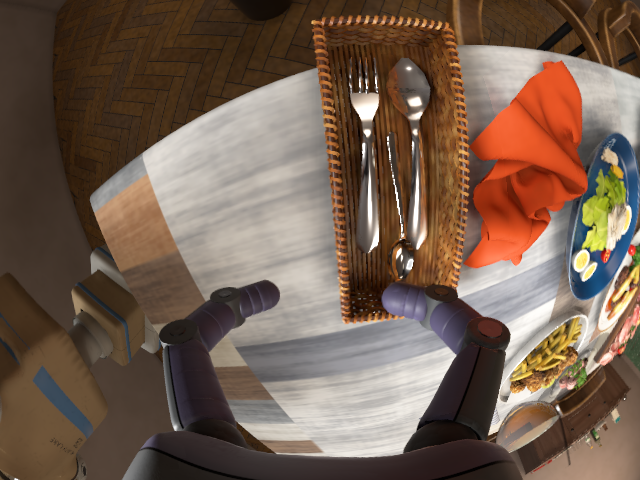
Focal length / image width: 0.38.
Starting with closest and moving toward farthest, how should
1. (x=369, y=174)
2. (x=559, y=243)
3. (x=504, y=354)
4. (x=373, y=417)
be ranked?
(x=504, y=354) < (x=369, y=174) < (x=559, y=243) < (x=373, y=417)

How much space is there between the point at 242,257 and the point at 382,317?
0.15 m

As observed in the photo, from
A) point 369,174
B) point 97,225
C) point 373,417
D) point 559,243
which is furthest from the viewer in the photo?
point 97,225

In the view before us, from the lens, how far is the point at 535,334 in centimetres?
26.7

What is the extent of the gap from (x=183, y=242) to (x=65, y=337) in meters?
0.28

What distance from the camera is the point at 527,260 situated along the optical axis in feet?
0.74

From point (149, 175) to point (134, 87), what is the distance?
116.1 centimetres

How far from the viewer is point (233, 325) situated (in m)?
0.10

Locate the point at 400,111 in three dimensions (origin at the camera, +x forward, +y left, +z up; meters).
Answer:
(0.173, -0.067, 0.107)

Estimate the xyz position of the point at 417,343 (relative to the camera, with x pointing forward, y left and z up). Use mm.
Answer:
(275, -126, -133)

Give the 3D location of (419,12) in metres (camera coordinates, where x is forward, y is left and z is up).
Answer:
(0.630, -0.418, 0.957)

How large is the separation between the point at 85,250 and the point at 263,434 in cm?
164.9

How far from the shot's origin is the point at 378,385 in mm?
309

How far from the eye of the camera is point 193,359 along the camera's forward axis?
66 millimetres

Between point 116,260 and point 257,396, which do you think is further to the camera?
point 257,396

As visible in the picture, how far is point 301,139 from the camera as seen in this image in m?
0.20

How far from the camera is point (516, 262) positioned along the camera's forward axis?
214 millimetres

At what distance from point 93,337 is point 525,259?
2.617 feet

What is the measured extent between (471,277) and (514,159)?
139 mm

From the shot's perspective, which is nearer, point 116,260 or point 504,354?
point 504,354

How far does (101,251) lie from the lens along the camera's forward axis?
447 millimetres

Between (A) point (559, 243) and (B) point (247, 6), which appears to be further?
(B) point (247, 6)

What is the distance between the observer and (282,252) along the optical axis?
23.7 cm
